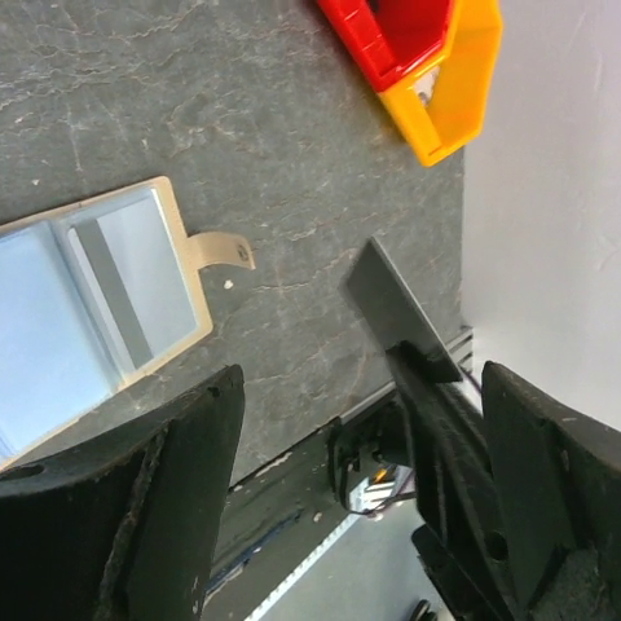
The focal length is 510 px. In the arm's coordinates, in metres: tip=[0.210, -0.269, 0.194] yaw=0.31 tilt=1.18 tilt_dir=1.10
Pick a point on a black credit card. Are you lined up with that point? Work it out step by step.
Black credit card: at (392, 304)
Where the gripper would land if it went straight down: (42, 326)
Gap right in the image ≈ 0.047 m
Gap up in the image ≈ 0.015 m
Image right, in the arm's axes = (cos(yaw), sin(yaw)) = (cos(0.31), sin(0.31)) = (0.952, 0.305)
Image up, in the arm's axes = (-sin(yaw), cos(yaw)) = (-0.305, 0.952)
Move = gap right × image right + gap up × image up = 0.047 × (0.952, 0.305) + 0.015 × (-0.305, 0.952) = (0.040, 0.029) m
Target = tip + move = (0.210, -0.269) + (0.040, 0.029) = (0.250, -0.240) m
Length of the move = √(0.040² + 0.029²) = 0.049 m
Lined up (within 0.02 m)? 0.049 ≥ 0.02, so no
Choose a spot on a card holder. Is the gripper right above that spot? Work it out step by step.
Card holder: at (69, 317)
Where the gripper would land if it went straight down: (42, 326)
Gap right in the image ≈ 0.014 m
Gap up in the image ≈ 0.003 m
Image right, in the arm's axes = (cos(yaw), sin(yaw)) = (cos(0.31), sin(0.31)) = (0.952, 0.305)
Image up, in the arm's axes = (-sin(yaw), cos(yaw)) = (-0.305, 0.952)
Move = gap right × image right + gap up × image up = 0.014 × (0.952, 0.305) + 0.003 × (-0.305, 0.952) = (0.012, 0.007) m
Target = tip + move = (0.210, -0.269) + (0.012, 0.007) = (0.222, -0.262) m
Length of the move = √(0.012² + 0.007²) = 0.014 m
Lined up (within 0.02 m)? 0.014 < 0.02, so yes
